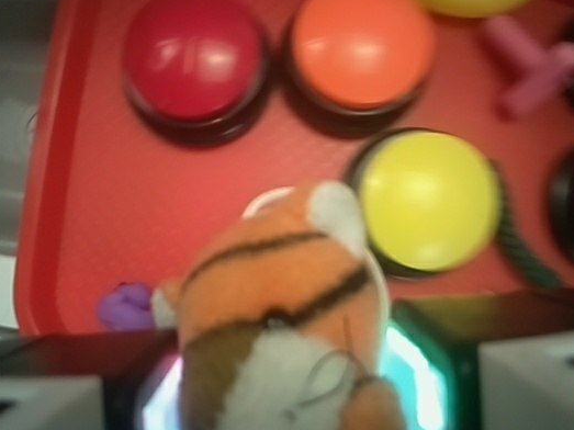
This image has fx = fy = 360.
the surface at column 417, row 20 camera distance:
180 millimeters
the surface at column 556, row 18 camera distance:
221 millimeters
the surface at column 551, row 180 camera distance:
213 millimeters
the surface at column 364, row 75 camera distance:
179 millimeters
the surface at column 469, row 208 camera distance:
182 millimeters
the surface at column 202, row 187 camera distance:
211 millimeters
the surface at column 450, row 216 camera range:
181 millimeters
